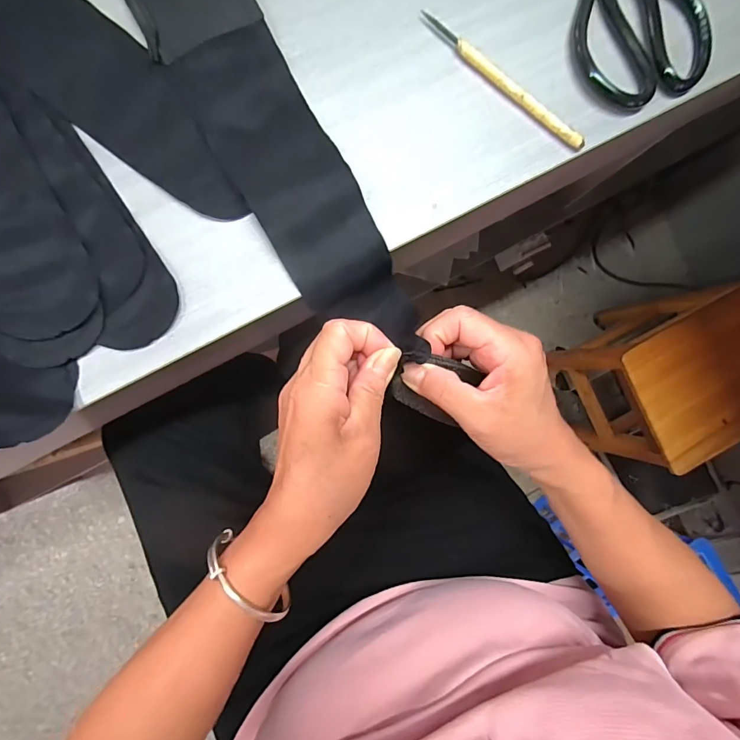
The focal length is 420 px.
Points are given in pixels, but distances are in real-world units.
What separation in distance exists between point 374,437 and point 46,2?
1.123ft

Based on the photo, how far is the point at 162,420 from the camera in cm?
43.6

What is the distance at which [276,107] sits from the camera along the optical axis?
0.29m

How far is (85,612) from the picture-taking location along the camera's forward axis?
932 mm

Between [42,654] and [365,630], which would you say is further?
[42,654]

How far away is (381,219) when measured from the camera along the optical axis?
29.7 cm

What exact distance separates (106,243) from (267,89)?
0.15 metres

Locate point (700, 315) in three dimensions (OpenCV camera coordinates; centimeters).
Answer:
(51.4, -8.4, 63.6)

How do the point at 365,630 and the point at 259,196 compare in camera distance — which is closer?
the point at 259,196

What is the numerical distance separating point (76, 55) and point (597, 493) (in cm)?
44.0

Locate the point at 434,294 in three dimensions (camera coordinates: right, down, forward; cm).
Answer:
(16.7, -19.3, 107.2)

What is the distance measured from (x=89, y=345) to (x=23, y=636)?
1.05m

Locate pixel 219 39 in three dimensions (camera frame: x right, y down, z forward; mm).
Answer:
(-99, -219, 285)

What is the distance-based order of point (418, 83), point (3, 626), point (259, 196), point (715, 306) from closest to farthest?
1. point (259, 196)
2. point (418, 83)
3. point (715, 306)
4. point (3, 626)

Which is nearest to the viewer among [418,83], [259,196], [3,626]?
[259,196]

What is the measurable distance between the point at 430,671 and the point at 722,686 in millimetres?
173

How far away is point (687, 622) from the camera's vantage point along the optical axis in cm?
28.3

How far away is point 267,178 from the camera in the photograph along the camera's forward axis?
0.28 m

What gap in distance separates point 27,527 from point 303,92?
108.1 centimetres

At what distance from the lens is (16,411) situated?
0.25m

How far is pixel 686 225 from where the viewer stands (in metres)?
1.04

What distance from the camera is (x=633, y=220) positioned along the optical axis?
1.15 metres

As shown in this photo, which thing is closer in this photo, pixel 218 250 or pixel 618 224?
pixel 218 250
